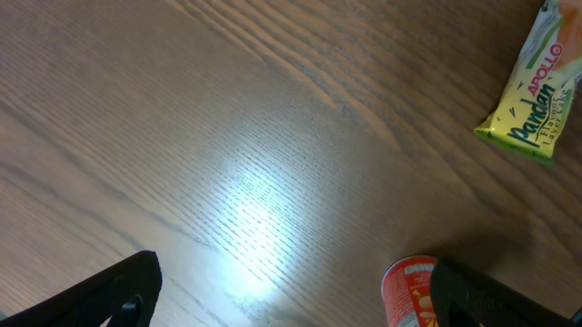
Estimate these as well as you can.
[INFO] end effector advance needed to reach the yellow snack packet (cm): 12.6
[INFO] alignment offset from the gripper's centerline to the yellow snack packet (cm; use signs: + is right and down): (16.2, -0.5)
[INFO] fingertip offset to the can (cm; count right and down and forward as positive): (9.2, 11.4, 10.1)
